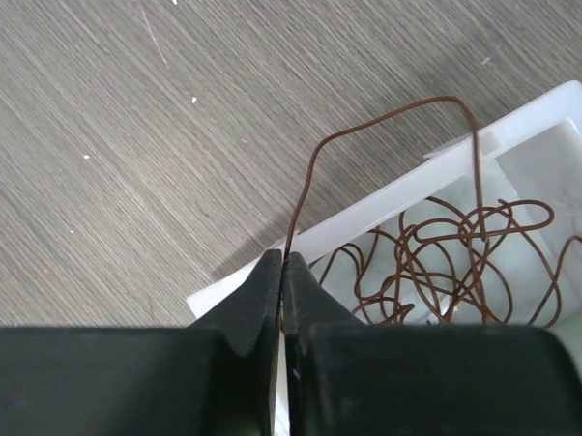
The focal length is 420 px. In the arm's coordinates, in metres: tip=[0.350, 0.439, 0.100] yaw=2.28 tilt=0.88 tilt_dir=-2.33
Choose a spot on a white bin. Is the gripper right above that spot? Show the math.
White bin: pixel (554, 160)
Spot straight below the gripper: (300, 242)
Error right in the image ≈ 0.100 m
Error up in the image ≈ 0.037 m
Image right, in the arm's axes = (cos(yaw), sin(yaw)) = (cos(2.28), sin(2.28)) = (-0.651, 0.759)
Image up, in the arm's axes = (-sin(yaw), cos(yaw)) = (-0.759, -0.651)
Move = error right × image right + error up × image up = 0.100 × (-0.651, 0.759) + 0.037 × (-0.759, -0.651) = (-0.093, 0.052) m
Target = tip + move = (0.350, 0.439) + (-0.093, 0.052) = (0.257, 0.491) m
Length of the move = √((-0.093)² + 0.052²) = 0.107 m
Lined up (within 0.02 m)? 0.107 ≥ 0.02, so no
